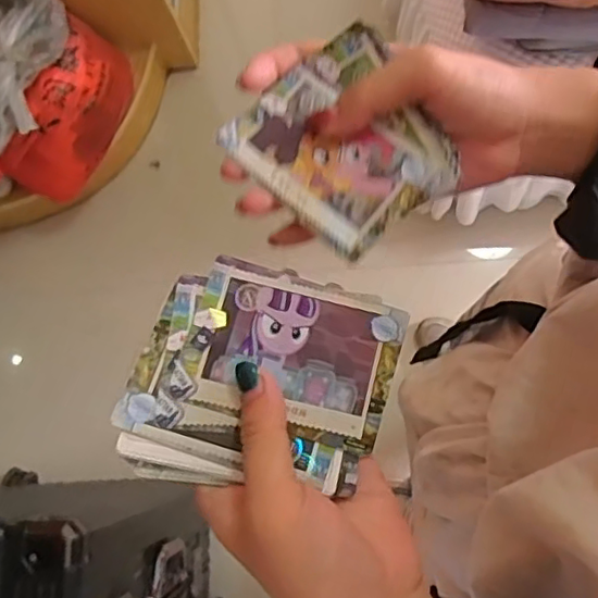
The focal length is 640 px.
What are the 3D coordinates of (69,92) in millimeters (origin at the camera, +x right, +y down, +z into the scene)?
(-392, -357, 1109)

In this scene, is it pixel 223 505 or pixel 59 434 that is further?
pixel 59 434

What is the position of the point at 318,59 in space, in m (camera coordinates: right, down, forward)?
(0.009, -0.115, 0.294)

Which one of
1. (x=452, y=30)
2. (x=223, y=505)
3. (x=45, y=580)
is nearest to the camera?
(x=223, y=505)

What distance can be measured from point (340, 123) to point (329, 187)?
3.0 cm

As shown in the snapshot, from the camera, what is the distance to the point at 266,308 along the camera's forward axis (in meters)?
0.273

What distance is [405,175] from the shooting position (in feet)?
0.915

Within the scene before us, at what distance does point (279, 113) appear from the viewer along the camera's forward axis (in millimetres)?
292

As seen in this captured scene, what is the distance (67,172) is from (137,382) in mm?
1033

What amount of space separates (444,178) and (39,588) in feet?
1.982

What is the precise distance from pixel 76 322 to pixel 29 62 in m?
0.575

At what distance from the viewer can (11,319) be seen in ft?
4.506

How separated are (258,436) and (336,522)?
0.042 meters

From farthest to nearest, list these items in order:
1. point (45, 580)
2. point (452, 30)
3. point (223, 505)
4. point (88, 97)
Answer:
point (88, 97) > point (452, 30) > point (45, 580) > point (223, 505)

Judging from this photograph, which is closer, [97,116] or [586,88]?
[586,88]

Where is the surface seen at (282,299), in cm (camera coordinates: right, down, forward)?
(-0.6, -0.1, 27.3)

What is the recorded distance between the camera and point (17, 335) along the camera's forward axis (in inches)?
54.15

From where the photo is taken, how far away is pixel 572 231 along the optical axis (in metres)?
0.295

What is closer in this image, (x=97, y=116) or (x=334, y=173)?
(x=334, y=173)

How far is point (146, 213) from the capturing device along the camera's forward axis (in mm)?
1433

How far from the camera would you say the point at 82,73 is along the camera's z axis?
3.716 ft

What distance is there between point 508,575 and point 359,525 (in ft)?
0.323

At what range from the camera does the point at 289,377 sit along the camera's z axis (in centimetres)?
27.0
